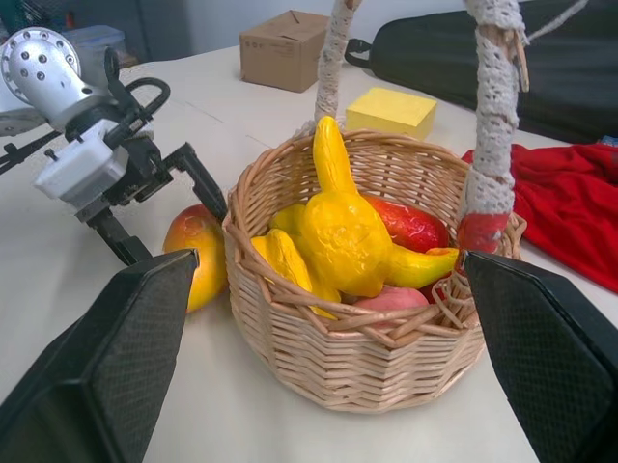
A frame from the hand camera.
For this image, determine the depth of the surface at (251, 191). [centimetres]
28.4 cm
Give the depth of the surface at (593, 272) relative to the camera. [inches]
14.1 in
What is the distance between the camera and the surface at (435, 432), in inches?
9.2 in
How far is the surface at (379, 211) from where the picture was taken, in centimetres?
33.3 cm
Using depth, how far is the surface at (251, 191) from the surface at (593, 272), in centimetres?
32.6 cm
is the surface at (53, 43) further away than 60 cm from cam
No
